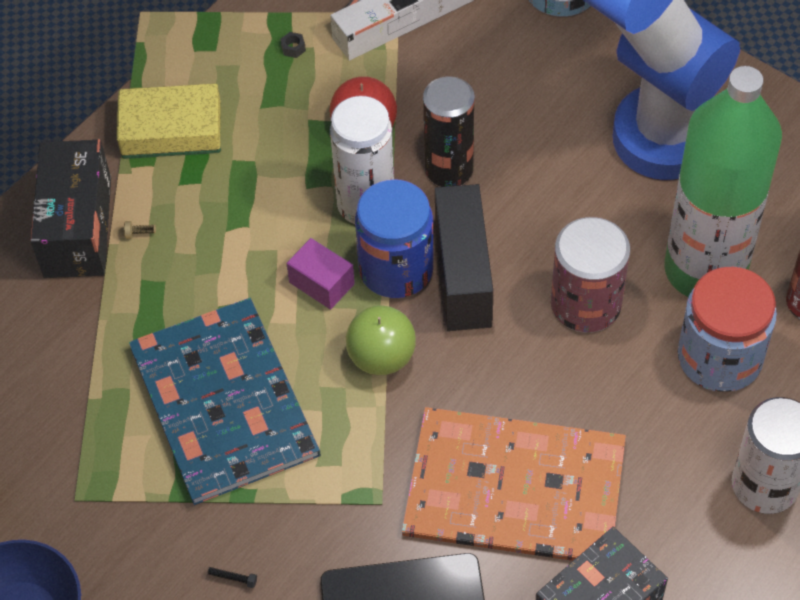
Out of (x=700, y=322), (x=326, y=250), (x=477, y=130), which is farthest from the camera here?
(x=477, y=130)

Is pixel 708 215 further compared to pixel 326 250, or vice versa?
pixel 326 250

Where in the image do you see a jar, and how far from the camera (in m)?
[727, 329], 1.726 m

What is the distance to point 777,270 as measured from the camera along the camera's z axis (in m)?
1.89

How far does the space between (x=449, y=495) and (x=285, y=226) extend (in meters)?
0.37

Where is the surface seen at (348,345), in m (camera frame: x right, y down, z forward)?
(-0.052, 0.046, 1.804)

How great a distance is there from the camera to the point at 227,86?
2.04m

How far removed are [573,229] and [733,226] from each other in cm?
15.7

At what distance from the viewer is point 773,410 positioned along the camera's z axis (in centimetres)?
166.4

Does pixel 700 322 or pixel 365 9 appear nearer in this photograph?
pixel 700 322

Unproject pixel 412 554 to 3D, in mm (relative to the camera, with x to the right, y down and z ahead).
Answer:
(12, 245, 1729)

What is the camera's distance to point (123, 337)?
1865 mm

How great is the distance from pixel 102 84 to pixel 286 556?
1.39 m

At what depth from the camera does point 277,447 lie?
1777 millimetres

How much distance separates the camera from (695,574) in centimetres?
171.1

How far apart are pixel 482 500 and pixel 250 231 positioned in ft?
1.33

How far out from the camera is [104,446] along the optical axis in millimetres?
1798

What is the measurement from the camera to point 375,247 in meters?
1.80
